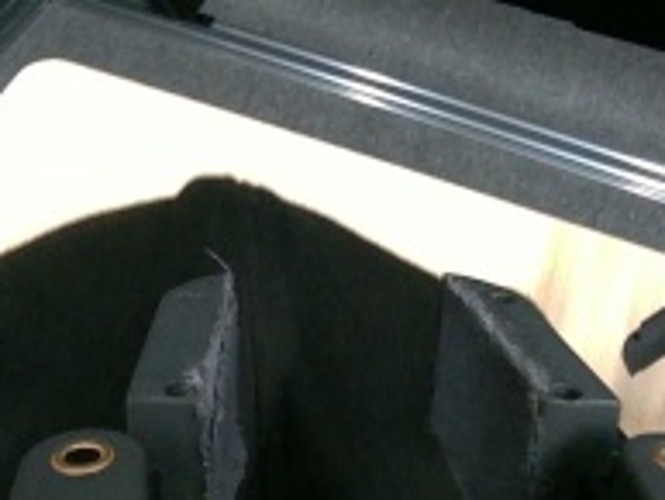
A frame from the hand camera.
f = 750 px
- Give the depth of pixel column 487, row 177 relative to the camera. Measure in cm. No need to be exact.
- 138 cm
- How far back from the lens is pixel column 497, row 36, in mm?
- 1580 mm
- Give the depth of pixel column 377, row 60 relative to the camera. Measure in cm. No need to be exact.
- 150 cm
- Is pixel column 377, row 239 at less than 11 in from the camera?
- no
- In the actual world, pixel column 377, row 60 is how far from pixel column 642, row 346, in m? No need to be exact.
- 1.22 m
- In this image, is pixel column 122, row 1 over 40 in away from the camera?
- yes
